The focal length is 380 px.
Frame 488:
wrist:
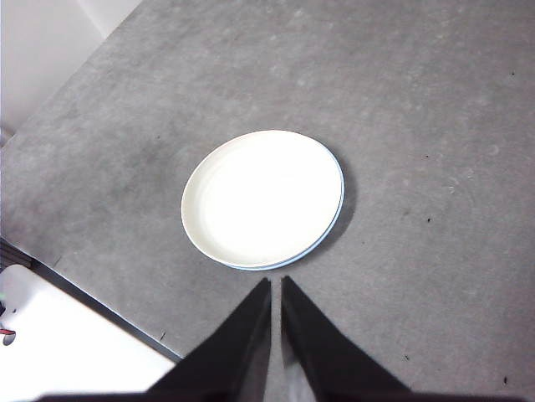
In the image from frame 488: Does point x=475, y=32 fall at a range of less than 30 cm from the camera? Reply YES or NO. NO
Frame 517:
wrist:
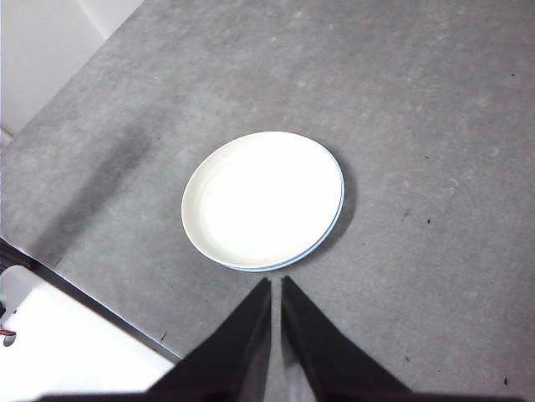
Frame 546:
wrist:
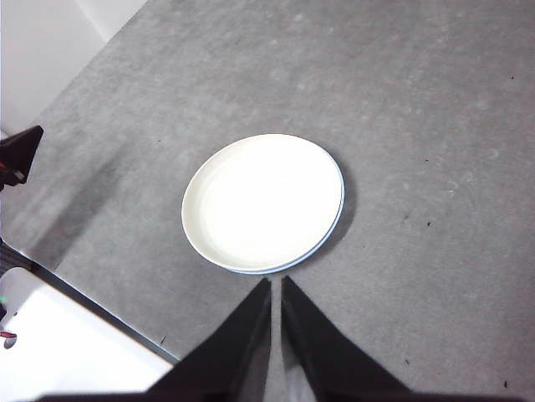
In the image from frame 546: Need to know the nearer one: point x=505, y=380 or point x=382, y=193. point x=505, y=380
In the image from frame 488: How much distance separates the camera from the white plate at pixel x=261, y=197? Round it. approximately 49 cm
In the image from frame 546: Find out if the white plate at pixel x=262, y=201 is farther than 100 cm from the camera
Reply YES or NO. NO
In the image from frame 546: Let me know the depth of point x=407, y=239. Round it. approximately 42 cm
